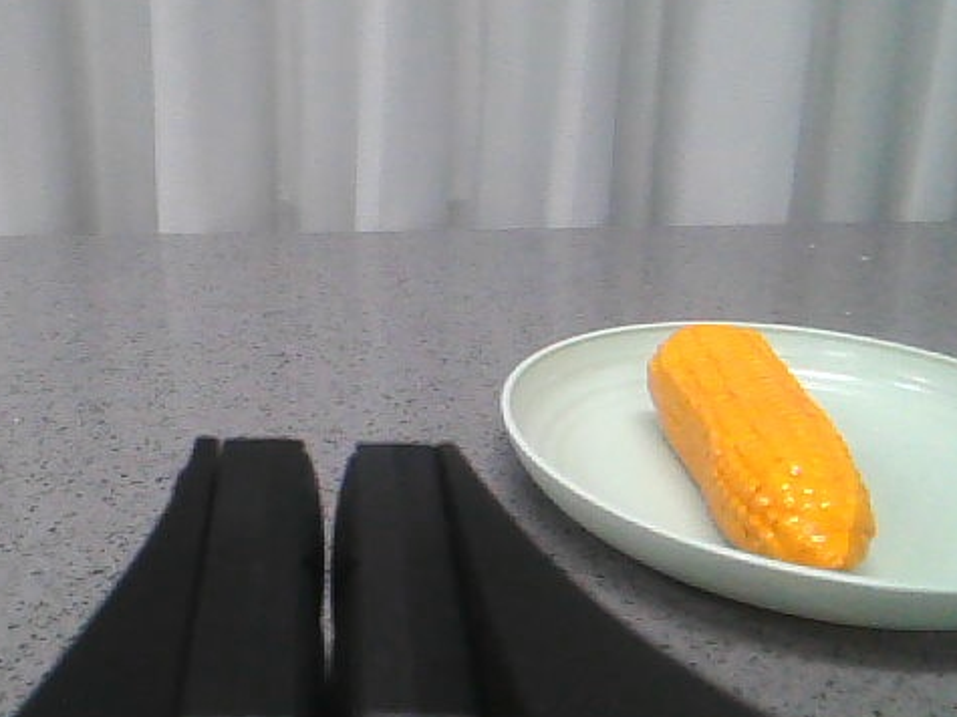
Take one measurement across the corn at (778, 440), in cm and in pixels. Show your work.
Physical span ~ 4.6 cm
Edge pixels: (699, 486), (825, 414)
Apparent span = sqrt((825 - 699)**2 + (486 - 414)**2) = 145 px
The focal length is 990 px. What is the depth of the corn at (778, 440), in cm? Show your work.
Depth = focal length * physical span / apparent span = 990 * 4.6 / 145 = 31.4 cm
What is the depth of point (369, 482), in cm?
10.7
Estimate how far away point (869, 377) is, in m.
0.40
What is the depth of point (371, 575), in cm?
9.2
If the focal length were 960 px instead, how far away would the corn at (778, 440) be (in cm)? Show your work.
Depth = focal length * physical span / apparent span = 960 * 4.6 / 145 = 30.5 cm
